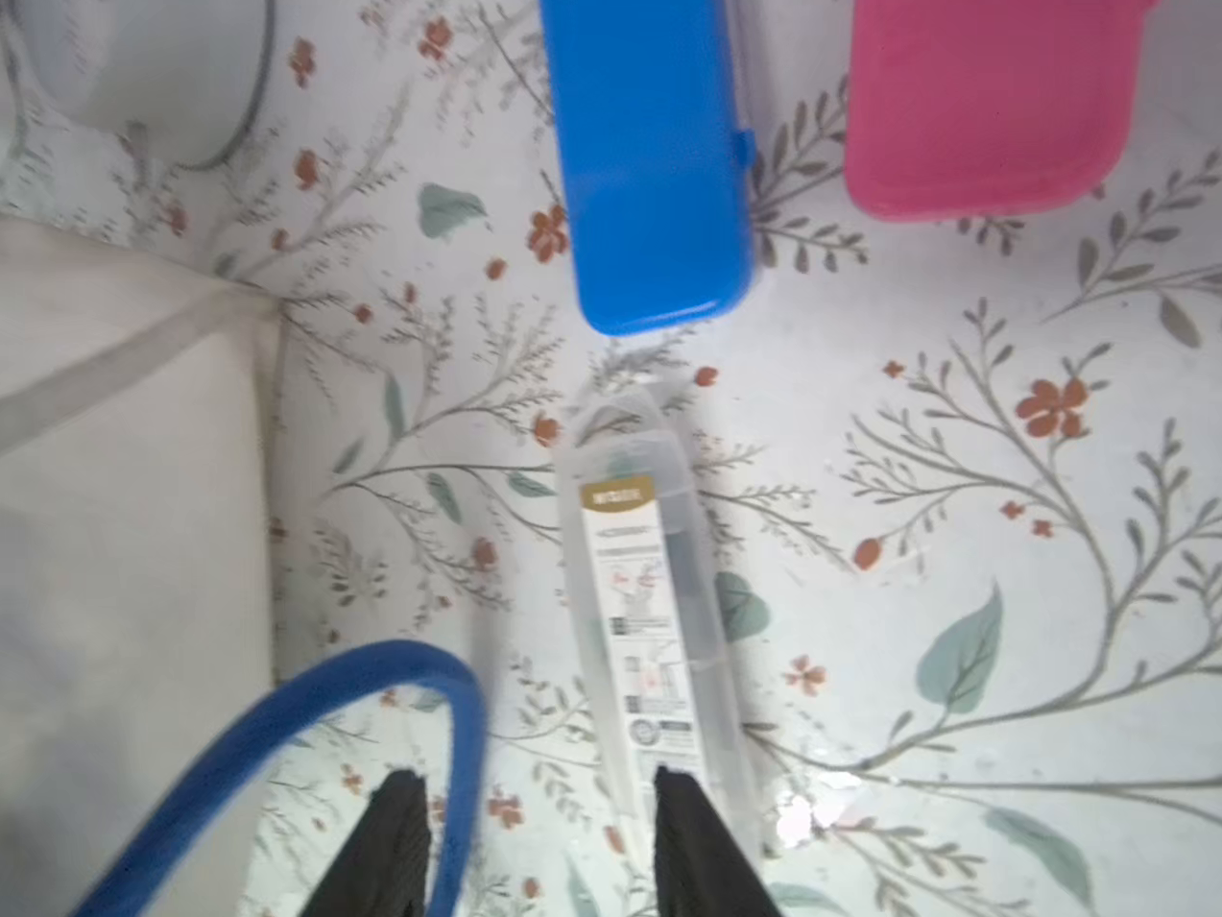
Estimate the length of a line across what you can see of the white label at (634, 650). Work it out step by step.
True span ≈ 2.4 cm
Endpoints: (606, 656), (683, 641)
Span in the image = √((683 − 606)² + (656 − 641)²) = 78 px
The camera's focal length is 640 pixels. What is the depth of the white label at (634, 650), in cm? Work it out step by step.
Depth = focal length × true span ÷ span in the image = 640 × 2.4 ÷ 78 = 19.7 cm
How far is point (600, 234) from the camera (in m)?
0.19
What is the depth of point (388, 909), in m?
0.07
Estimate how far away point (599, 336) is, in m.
0.21
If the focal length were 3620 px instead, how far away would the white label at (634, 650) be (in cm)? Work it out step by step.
Depth = focal length × true span ÷ span in the image = 3620 × 2.4 ÷ 78 = 111.4 cm
